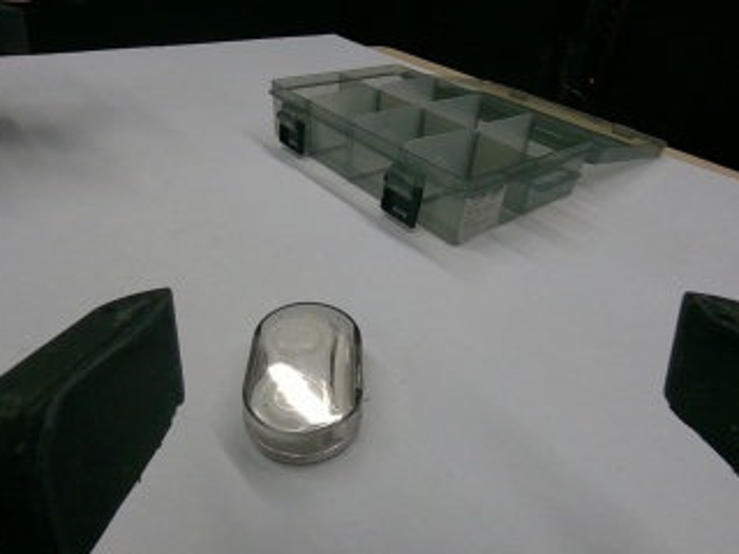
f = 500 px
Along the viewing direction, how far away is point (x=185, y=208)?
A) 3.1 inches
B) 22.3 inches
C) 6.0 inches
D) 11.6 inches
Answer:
D) 11.6 inches
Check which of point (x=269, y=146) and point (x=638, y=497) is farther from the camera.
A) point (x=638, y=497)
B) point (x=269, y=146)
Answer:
B) point (x=269, y=146)
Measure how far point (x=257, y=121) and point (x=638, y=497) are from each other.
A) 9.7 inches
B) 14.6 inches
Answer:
B) 14.6 inches
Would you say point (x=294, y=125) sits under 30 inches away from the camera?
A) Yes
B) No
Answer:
A) Yes
